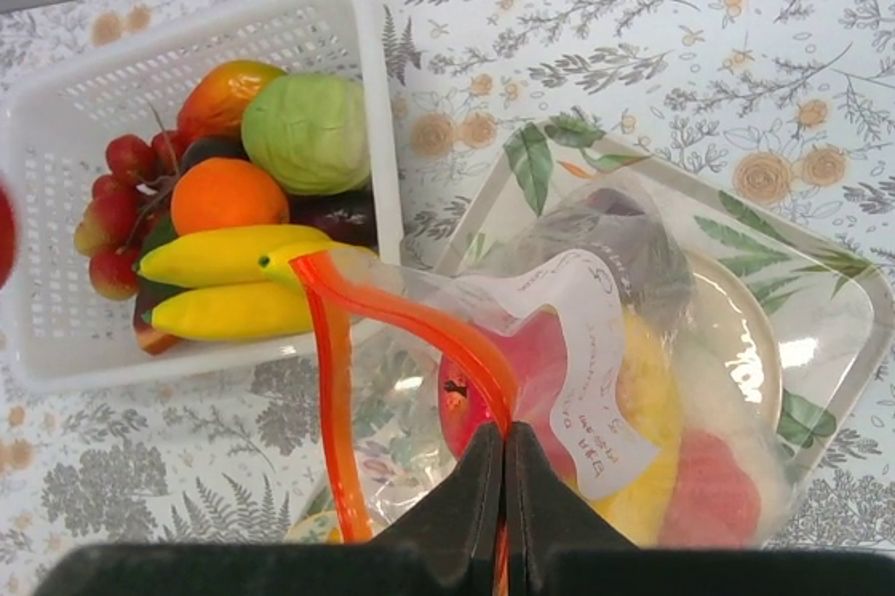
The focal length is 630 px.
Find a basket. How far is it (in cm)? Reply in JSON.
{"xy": [314, 24], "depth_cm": 46.4}
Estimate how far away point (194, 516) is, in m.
0.562
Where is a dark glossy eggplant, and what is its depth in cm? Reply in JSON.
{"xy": [346, 216], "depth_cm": 47.5}
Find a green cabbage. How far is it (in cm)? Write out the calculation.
Location: (304, 125)
Endpoints: (306, 74), (306, 194)
Span in the image = 194 - 74 = 120 px
Real span ≈ 8.1 cm
Distance = focal length · real span / span in the image = 630 · 8.1 / 120 = 42.5 cm
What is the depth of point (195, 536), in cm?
56.1
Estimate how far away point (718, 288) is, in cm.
43.4
